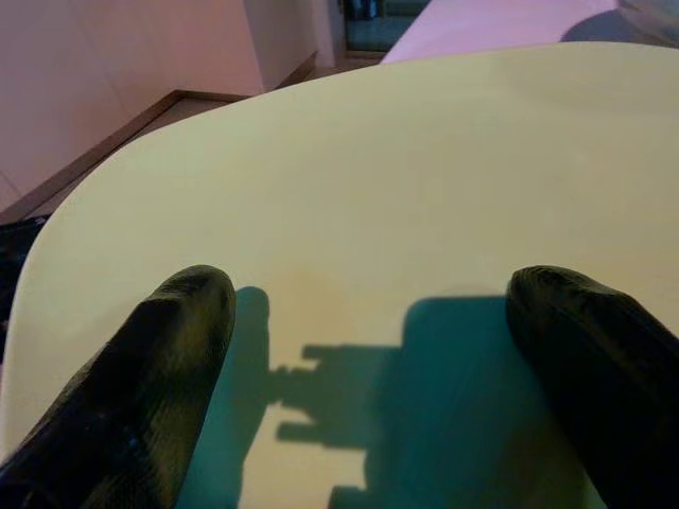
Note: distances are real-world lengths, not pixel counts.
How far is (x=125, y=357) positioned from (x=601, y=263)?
0.109 m

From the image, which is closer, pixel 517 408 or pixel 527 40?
pixel 517 408

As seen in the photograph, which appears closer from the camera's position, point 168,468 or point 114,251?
point 168,468

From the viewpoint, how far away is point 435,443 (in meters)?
0.088

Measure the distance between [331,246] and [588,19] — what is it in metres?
0.268

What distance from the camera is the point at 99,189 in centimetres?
14.4

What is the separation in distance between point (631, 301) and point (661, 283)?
0.124ft

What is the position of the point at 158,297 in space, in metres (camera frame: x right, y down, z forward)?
(-0.033, 0.009, 0.079)

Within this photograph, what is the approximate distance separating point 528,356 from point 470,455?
2.5 cm

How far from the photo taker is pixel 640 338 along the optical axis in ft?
0.212

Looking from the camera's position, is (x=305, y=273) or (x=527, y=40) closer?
(x=305, y=273)

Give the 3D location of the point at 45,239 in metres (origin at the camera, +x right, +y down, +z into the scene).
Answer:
(-0.088, -0.002, 0.130)

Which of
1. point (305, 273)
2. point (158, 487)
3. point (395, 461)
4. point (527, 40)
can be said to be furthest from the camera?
point (527, 40)

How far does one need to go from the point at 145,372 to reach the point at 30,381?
0.196 ft

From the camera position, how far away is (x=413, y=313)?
4.22 inches

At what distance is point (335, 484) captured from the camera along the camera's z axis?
8.6cm

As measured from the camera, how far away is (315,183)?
0.141 metres

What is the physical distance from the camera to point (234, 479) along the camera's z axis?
0.088 meters

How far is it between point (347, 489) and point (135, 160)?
12.8 cm

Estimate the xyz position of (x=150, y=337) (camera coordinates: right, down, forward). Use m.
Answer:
(-0.029, 0.014, 0.068)

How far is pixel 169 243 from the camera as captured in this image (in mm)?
133

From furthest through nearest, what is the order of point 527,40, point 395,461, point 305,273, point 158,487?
point 527,40 → point 305,273 → point 395,461 → point 158,487

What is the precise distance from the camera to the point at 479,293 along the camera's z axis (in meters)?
0.108
